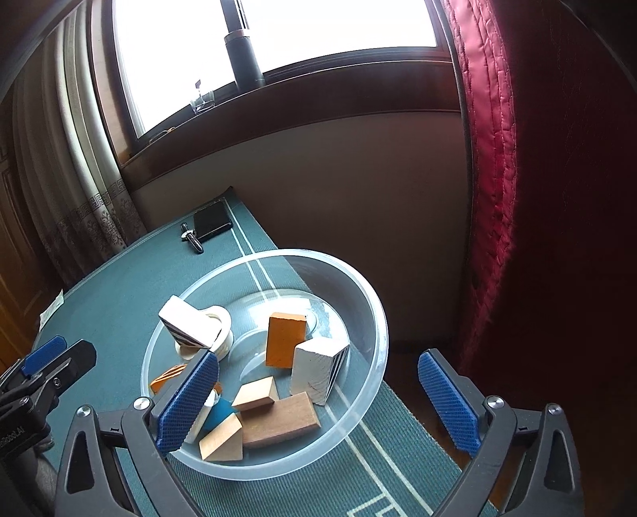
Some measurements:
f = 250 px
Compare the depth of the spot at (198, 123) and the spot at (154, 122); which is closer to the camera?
the spot at (198, 123)
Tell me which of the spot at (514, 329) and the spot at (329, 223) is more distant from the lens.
the spot at (329, 223)
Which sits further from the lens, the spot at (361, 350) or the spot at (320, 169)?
the spot at (320, 169)
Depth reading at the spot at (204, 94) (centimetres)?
46.1 cm
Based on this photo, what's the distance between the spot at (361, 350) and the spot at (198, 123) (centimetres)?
63.1 cm
